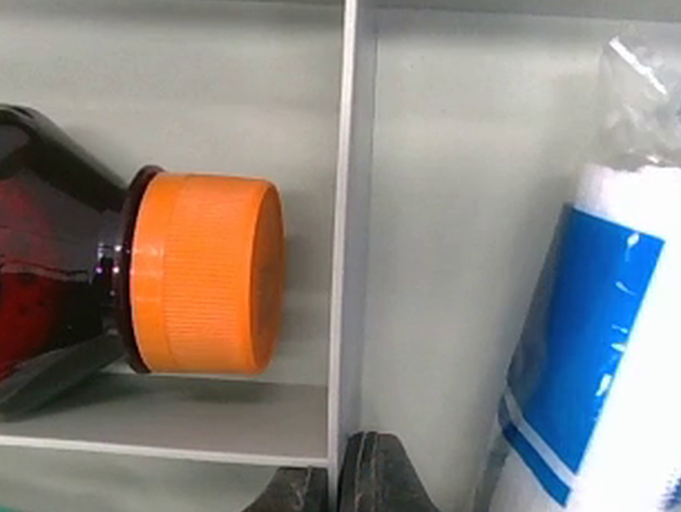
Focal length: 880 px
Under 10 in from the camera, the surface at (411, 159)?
Yes
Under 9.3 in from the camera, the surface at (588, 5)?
Yes
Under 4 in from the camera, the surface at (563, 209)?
No
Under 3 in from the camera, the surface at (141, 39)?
No
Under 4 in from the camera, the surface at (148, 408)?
No
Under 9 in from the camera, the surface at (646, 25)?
Yes
